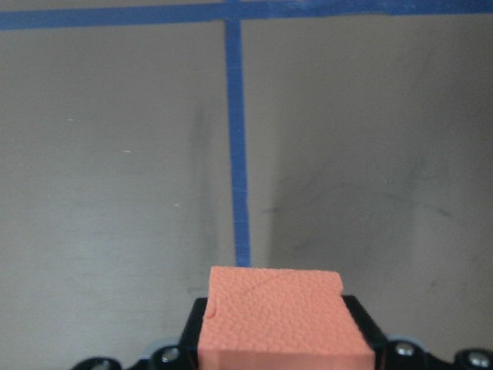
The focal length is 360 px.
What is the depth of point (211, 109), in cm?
21.6
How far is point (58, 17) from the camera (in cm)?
20.5
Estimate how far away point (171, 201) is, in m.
0.227
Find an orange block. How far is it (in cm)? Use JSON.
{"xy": [271, 319], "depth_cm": 12.0}
